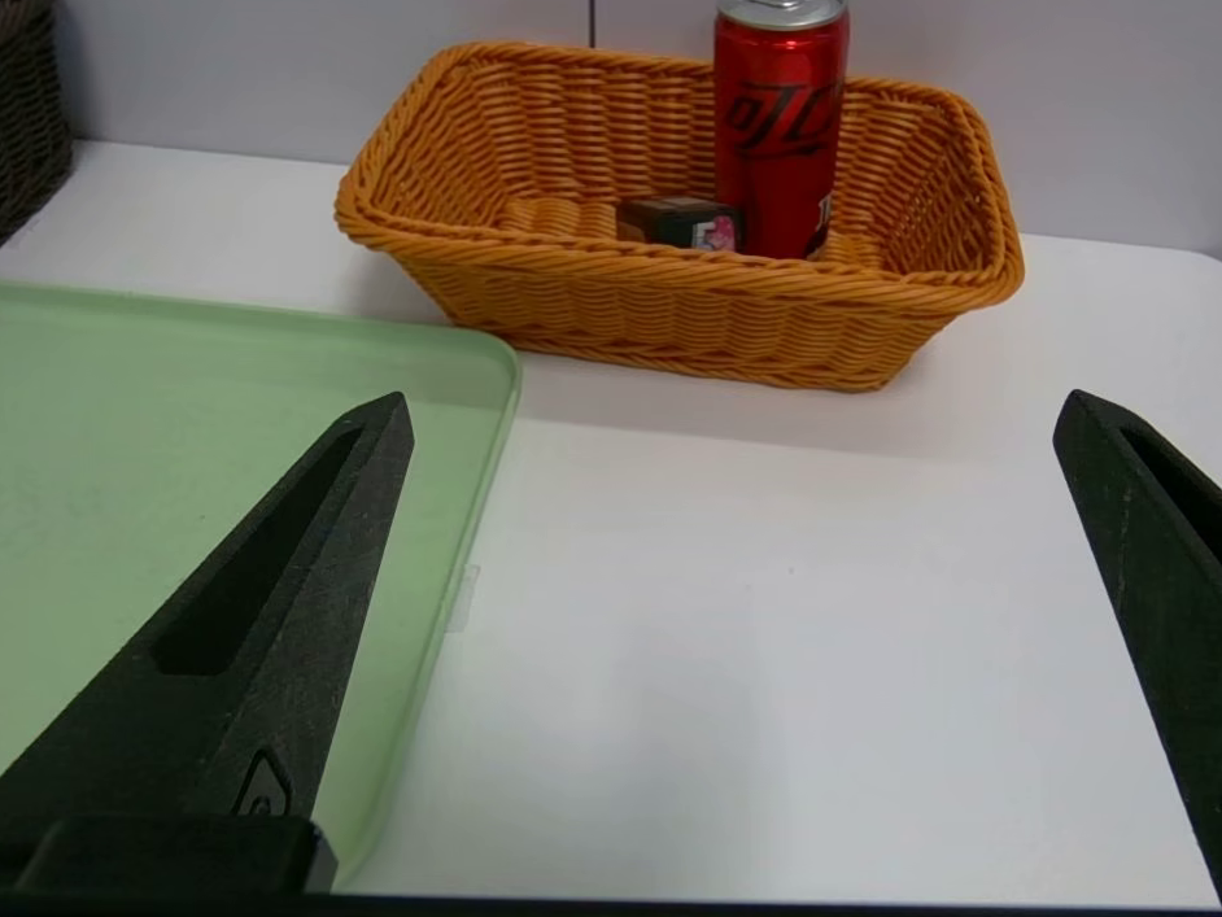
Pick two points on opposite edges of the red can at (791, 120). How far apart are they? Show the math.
Real size ≈ 5.2 cm
Edge pixels: (716, 120), (839, 120)
Size in pixels = 839 − 716 = 123 px
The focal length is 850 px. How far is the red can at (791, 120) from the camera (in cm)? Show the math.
Depth = focal length × real size ÷ size in pixels = 850 × 5.2 ÷ 123 = 35.9 cm
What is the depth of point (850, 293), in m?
0.333
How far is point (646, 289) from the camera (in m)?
0.354
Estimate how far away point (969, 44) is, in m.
0.449
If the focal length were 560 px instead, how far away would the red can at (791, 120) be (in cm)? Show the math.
Depth = focal length × real size ÷ size in pixels = 560 × 5.2 ÷ 123 = 23.7 cm
